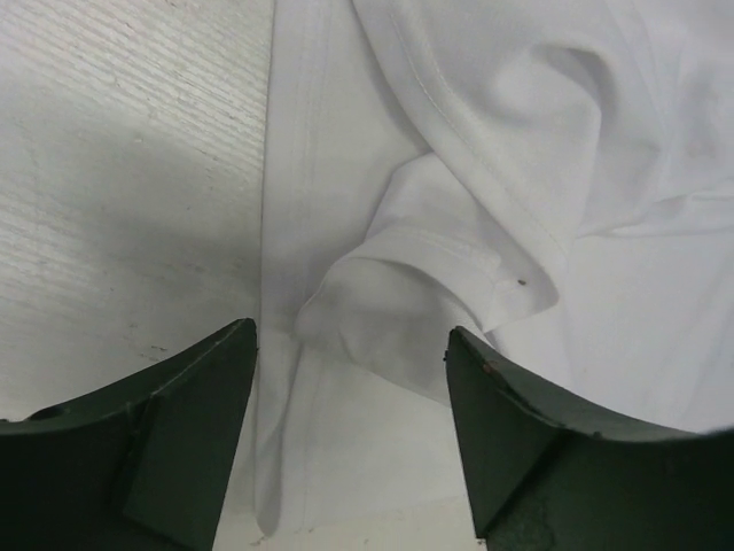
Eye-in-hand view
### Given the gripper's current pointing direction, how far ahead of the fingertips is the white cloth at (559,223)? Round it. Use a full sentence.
Counting only the direction the gripper points, the white cloth at (559,223) is ahead of the jaw tips by 2 inches.

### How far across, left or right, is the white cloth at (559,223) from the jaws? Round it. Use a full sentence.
To be in line with the white cloth at (559,223), the fingertips should slide 3 inches right.

